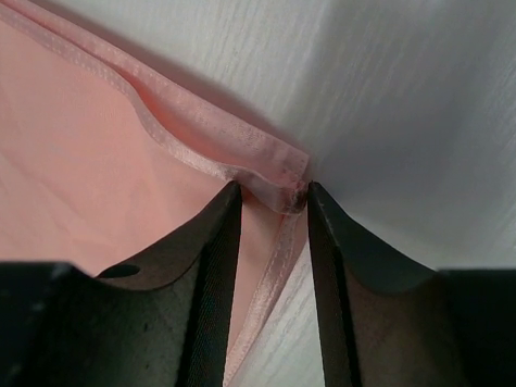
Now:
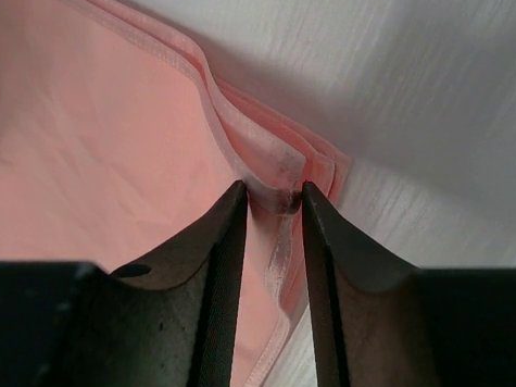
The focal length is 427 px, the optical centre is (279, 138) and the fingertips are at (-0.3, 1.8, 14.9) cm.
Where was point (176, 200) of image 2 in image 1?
[116, 220]
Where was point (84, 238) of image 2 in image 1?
[14, 253]
